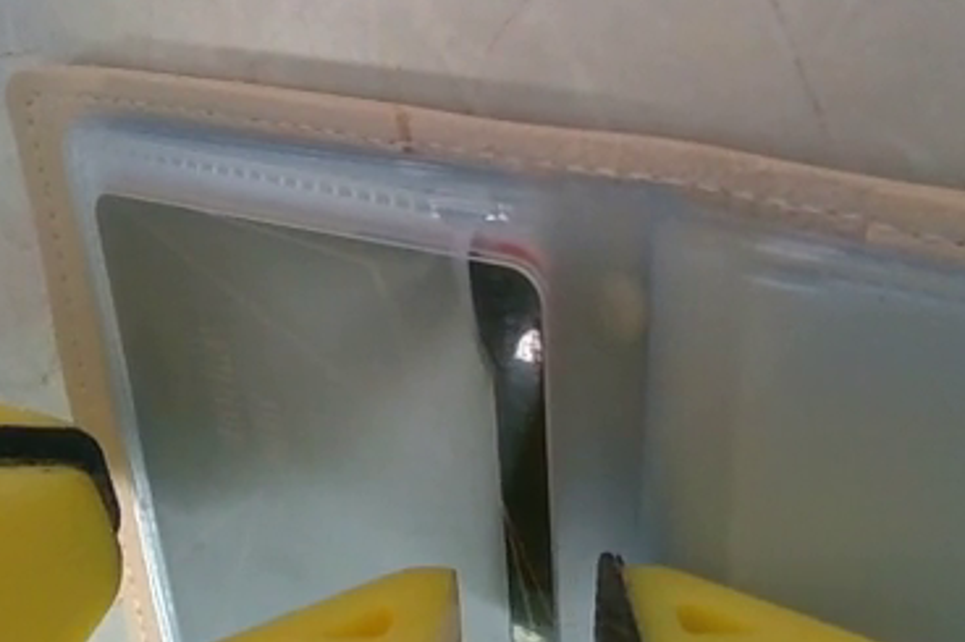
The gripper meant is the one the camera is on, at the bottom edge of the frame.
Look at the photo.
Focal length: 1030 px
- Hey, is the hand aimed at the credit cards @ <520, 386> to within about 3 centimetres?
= yes
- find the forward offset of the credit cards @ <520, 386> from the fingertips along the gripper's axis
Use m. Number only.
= 0.016
